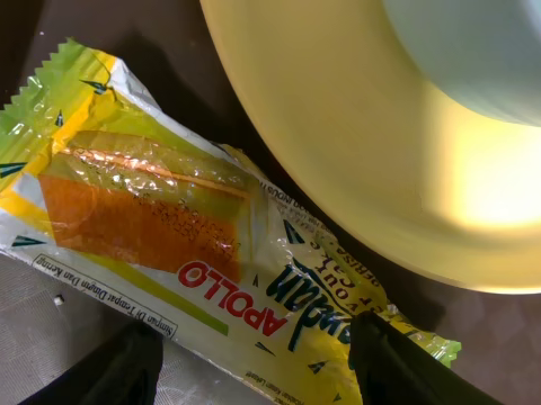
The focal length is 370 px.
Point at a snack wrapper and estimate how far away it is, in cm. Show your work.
Pixel: (139, 209)
Endpoints: (157, 330), (254, 168)
Apparent size = sqrt((254 - 157)^2 + (330 - 168)^2) = 189 px
Real size: about 4.2 cm
Distance = focal length * real size / apparent size = 370 * 4.2 / 189 = 8.2 cm
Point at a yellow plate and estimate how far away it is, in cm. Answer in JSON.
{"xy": [469, 192], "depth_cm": 11.1}
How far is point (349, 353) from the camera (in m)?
0.10
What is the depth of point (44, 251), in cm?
7.8
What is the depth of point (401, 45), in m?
0.10
